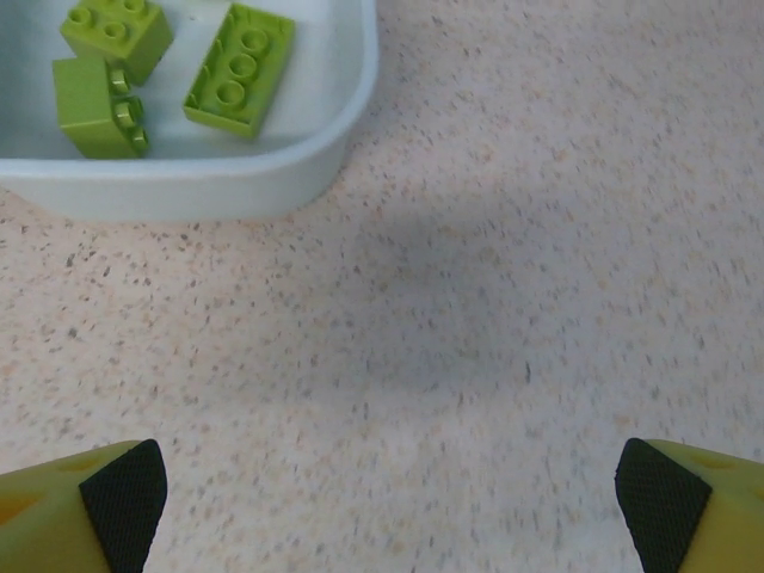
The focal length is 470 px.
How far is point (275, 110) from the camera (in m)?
0.223
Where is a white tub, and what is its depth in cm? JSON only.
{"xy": [199, 172], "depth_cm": 14.2}
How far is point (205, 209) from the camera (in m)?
0.182
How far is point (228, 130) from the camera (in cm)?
21.1
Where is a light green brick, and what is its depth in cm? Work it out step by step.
Position in the image: (99, 114)
Endpoints: (57, 112), (141, 104)
Size in pixels = √((141 - 57)² + (112 - 104)²) = 84 px
Actual size ≈ 3.5 cm
Distance from the camera = focal length · actual size / size in pixels = 470 · 3.5 / 84 = 19.6 cm
